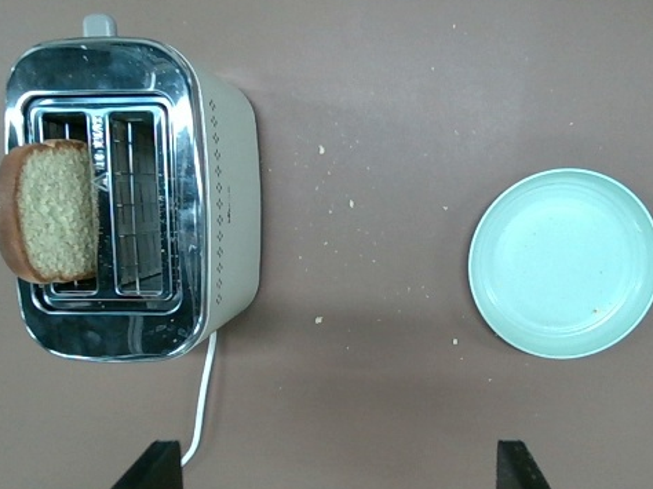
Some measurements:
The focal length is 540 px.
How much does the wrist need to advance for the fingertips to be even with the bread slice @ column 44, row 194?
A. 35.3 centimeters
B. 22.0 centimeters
B
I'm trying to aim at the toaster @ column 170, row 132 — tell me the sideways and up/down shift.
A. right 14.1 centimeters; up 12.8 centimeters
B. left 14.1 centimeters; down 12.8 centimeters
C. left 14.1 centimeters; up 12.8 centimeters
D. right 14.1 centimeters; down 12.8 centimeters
C
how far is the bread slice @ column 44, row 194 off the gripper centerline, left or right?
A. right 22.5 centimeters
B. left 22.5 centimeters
B
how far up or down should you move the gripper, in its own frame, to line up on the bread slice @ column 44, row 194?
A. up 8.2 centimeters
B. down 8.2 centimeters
A
